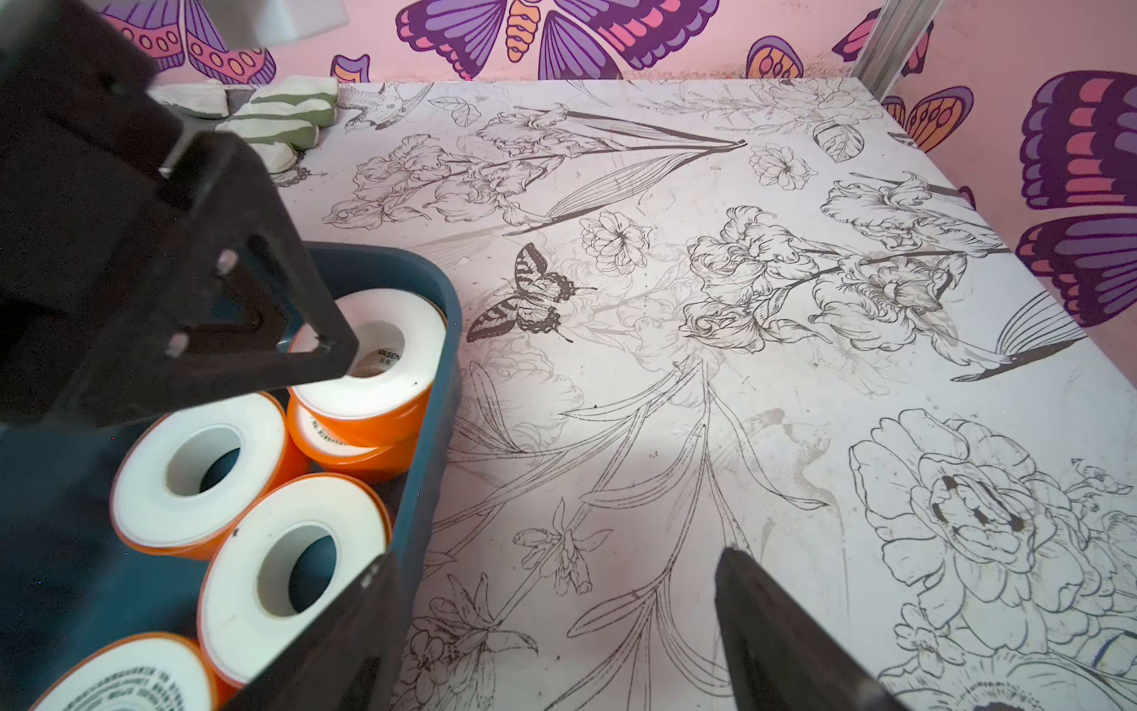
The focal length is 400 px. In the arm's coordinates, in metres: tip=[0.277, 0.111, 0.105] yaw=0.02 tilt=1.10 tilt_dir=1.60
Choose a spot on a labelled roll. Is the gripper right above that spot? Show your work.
Labelled roll: at (172, 519)
Spot straight below the gripper: (562, 619)
Error right in the picture ≈ -0.163 m
Error up in the picture ≈ 0.028 m
Picture right, in the arm's axes = (cos(yaw), sin(yaw)) = (cos(0.02), sin(0.02)) = (1.000, 0.020)
Picture up, in the arm's axes = (-sin(yaw), cos(yaw)) = (-0.020, 1.000)
Move = error right * picture right + error up * picture up = -0.163 * (1.000, 0.020) + 0.028 * (-0.020, 1.000) = (-0.164, 0.025) m
Target = tip + move = (0.277, 0.111) + (-0.164, 0.025) = (0.113, 0.136) m
Length of the move = sqrt((-0.164)^2 + 0.025^2) = 0.166 m
Lined up (within 0.02 m)? 0.166 >= 0.02, so no
